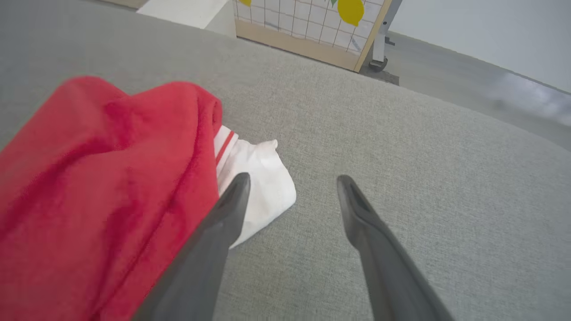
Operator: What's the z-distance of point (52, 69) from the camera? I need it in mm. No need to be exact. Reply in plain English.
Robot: Point (52, 69) sits about 223 millimeters away.
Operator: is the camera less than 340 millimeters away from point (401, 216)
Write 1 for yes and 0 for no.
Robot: 1
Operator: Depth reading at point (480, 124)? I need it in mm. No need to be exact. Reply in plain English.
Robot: The camera is 276 millimeters from point (480, 124).
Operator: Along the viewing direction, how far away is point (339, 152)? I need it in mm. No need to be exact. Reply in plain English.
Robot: Roughly 217 millimeters from the viewpoint.
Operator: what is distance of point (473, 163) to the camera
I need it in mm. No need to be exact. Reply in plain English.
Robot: 236 millimeters or so.
